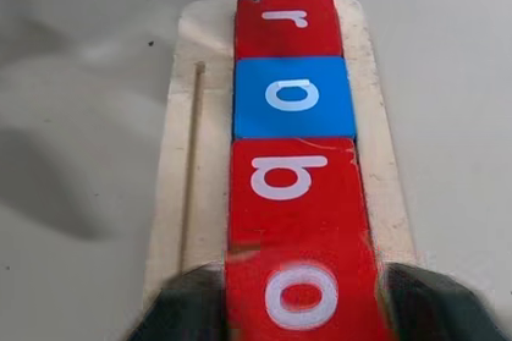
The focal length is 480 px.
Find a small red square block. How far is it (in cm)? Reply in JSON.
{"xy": [280, 26], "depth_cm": 14.4}
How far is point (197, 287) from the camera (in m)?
0.083
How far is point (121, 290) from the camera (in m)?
0.109
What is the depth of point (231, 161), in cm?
11.6
